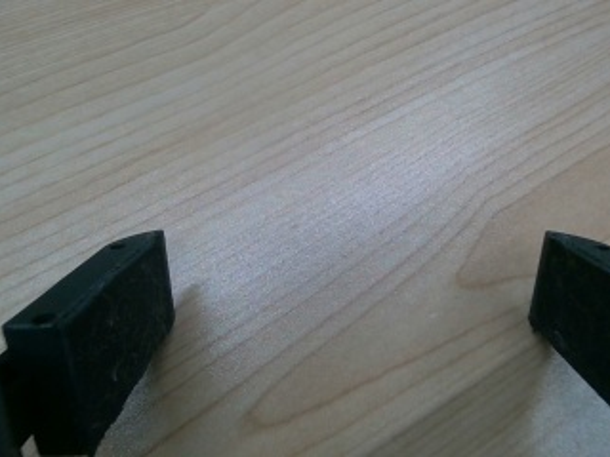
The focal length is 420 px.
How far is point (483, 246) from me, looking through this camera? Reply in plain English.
Relative to the camera, point (483, 246) sits at a depth of 10.9 centimeters.
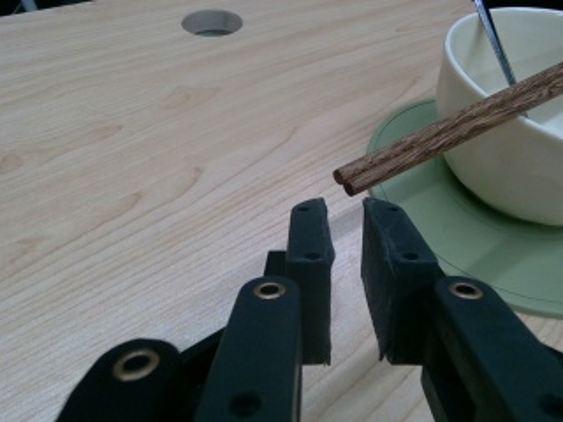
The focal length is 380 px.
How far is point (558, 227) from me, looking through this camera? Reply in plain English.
Relative to the camera, point (558, 227) sits at a depth of 18.1 centimeters.
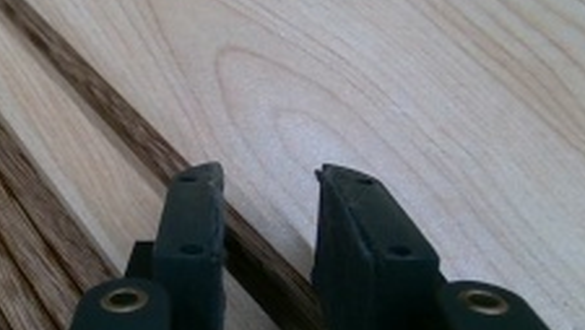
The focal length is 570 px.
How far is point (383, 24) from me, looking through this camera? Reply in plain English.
Relative to the camera, point (383, 24) sits at a depth of 14.4 centimeters.
